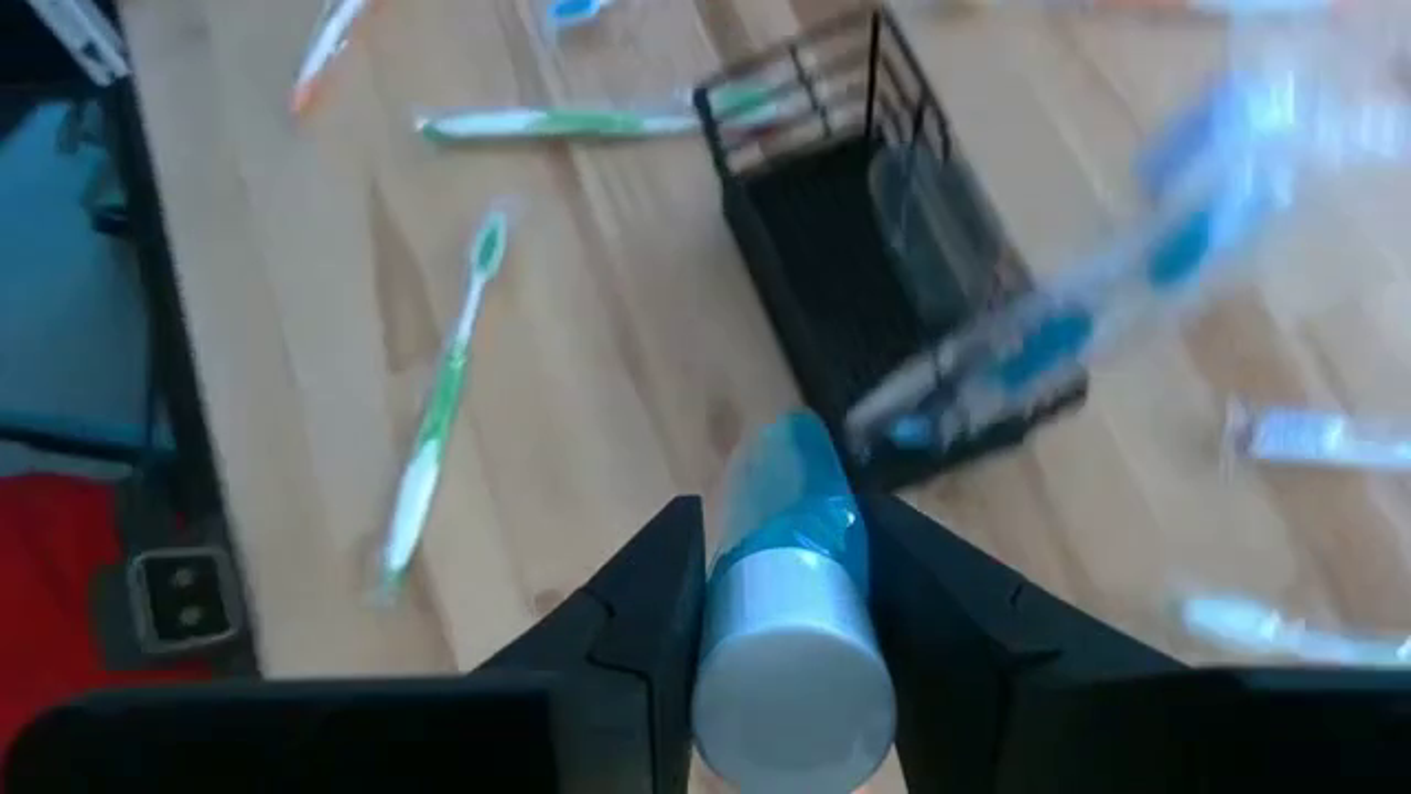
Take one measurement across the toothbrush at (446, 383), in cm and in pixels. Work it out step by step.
Real span ~ 19.4 cm
Endpoints: (383, 600), (498, 211)
Span in pixels = sqrt((498 - 383)**2 + (600 - 211)**2) = 406 px
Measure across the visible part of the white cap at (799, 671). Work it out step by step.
Real span ~ 1.9 cm
Endpoints: (699, 671), (887, 671)
Span in pixels = 887 - 699 = 188 px
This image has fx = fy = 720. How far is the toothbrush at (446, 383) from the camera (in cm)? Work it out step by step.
Distance = focal length * real span / span in pixels = 720 * 19.4 / 406 = 34.4 cm
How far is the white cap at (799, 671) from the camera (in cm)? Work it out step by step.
Distance = focal length * real span / span in pixels = 720 * 1.9 / 188 = 7.3 cm
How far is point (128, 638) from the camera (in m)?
0.296
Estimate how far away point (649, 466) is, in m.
0.330
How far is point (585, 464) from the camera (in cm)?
33.5
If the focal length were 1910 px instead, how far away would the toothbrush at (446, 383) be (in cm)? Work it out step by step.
Distance = focal length * real span / span in pixels = 1910 * 19.4 / 406 = 91.3 cm
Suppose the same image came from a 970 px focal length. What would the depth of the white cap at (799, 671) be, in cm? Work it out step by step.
Distance = focal length * real span / span in pixels = 970 * 1.9 / 188 = 9.8 cm
